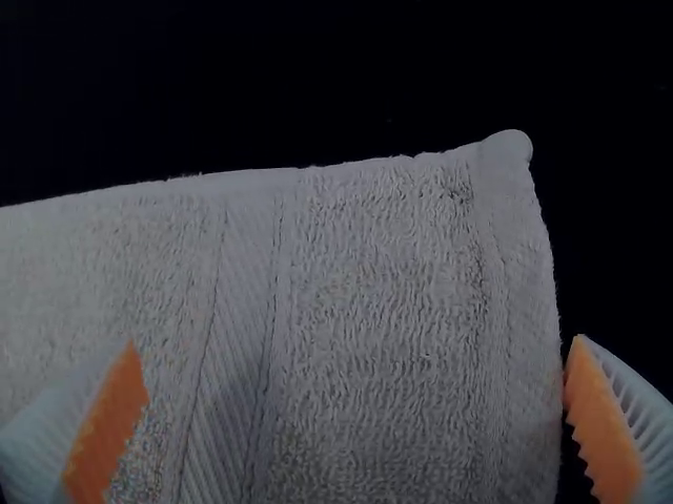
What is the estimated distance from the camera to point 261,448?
12.5 centimetres

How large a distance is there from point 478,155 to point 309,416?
7.4cm

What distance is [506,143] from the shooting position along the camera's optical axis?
135 mm

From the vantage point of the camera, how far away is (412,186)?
0.464 ft

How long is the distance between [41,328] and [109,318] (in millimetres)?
30

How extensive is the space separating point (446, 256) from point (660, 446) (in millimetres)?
68

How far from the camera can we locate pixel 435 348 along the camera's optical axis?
0.124 metres

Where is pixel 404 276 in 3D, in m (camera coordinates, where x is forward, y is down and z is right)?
(0.133, 0.003, 0.014)

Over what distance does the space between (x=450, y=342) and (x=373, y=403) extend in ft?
0.070

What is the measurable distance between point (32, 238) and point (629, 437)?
184 millimetres

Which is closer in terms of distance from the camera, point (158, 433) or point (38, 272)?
point (158, 433)

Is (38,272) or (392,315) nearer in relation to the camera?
(392,315)

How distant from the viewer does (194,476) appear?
5.00 inches

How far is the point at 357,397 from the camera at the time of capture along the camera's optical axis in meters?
0.126

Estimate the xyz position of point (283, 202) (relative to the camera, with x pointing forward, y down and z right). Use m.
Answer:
(0.150, -0.016, -0.016)

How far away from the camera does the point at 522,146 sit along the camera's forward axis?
0.133 m

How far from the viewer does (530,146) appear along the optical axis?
0.433ft

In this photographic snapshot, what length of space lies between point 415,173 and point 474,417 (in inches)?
2.40

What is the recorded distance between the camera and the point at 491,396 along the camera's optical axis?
0.389 ft

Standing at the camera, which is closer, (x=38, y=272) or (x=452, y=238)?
(x=452, y=238)

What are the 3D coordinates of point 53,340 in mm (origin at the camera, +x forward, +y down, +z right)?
(153, 24, -87)
